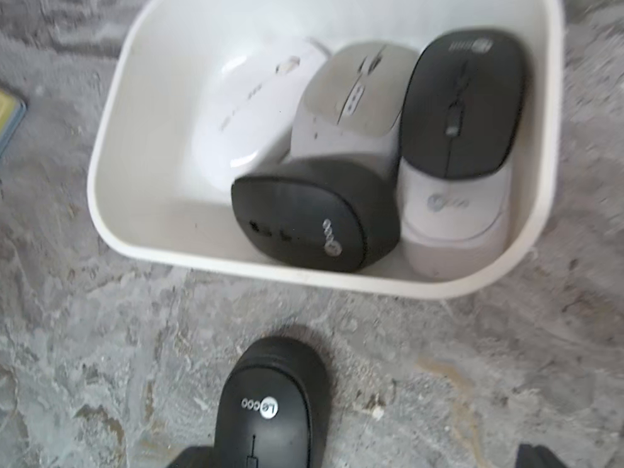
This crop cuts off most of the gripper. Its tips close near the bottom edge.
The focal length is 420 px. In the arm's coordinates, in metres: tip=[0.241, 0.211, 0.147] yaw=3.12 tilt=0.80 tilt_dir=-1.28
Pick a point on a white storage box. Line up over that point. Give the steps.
White storage box: pixel (245, 4)
Where the gripper would land: (447, 407)
Offset right in the picture ≈ -0.114 m
Offset up in the picture ≈ 0.226 m
Picture right, in the arm's axes = (cos(yaw), sin(yaw)) = (cos(3.12), sin(3.12)) = (-1.000, 0.022)
Picture up, in the arm's axes = (-sin(yaw), cos(yaw)) = (-0.022, -1.000)
Move = offset right * picture right + offset up * picture up = -0.114 * (-1.000, 0.022) + 0.226 * (-0.022, -1.000) = (0.109, -0.229) m
Goal = tip + move = (0.241, 0.211) + (0.109, -0.229) = (0.350, -0.018) m
Distance to move = sqrt(0.109^2 + (-0.229)^2) = 0.254 m
Lined up already (within 0.02 m)? 0.254 >= 0.02, so no
